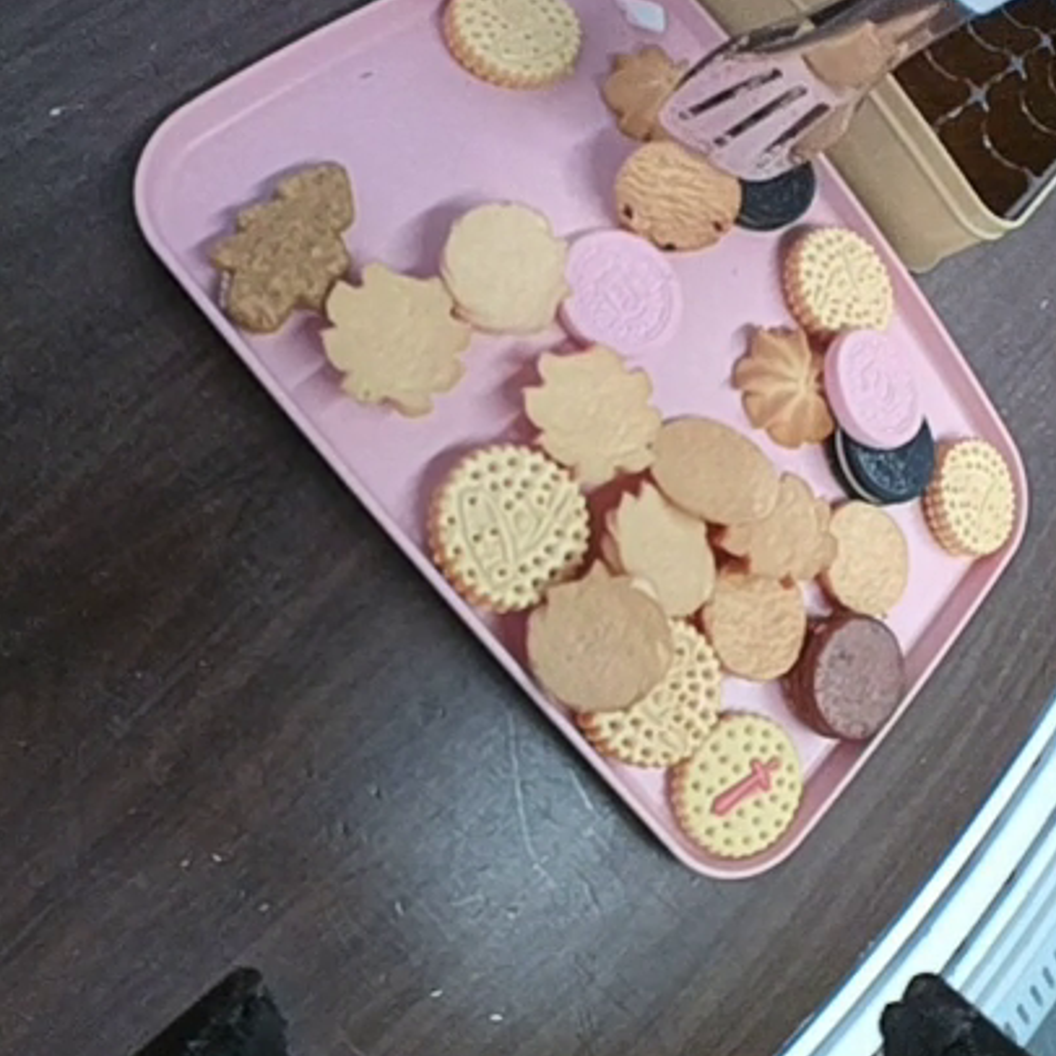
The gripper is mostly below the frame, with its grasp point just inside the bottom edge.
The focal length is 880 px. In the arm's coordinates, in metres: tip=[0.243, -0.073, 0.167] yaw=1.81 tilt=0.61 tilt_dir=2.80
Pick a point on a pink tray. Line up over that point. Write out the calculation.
Pink tray: pixel (365, 94)
Going straight down, the gripper lands at: (382, 797)
Gap right in the picture ≈ -0.018 m
Gap up in the picture ≈ 0.218 m
Picture right, in the arm's axes = (cos(yaw), sin(yaw)) = (cos(1.81), sin(1.81)) = (-0.237, 0.972)
Picture up, in the arm's axes = (-sin(yaw), cos(yaw)) = (-0.972, -0.237)
Move = gap right × picture right + gap up × picture up = -0.018 × (-0.237, 0.972) + 0.218 × (-0.972, -0.237) = (-0.208, -0.069) m
Target = tip + move = (0.243, -0.073) + (-0.208, -0.069) = (0.035, -0.142) m
Distance to move = √((-0.208)² + (-0.069)²) = 0.219 m
Lined up already (within 0.02 m)? 0.219 ≥ 0.02, so no
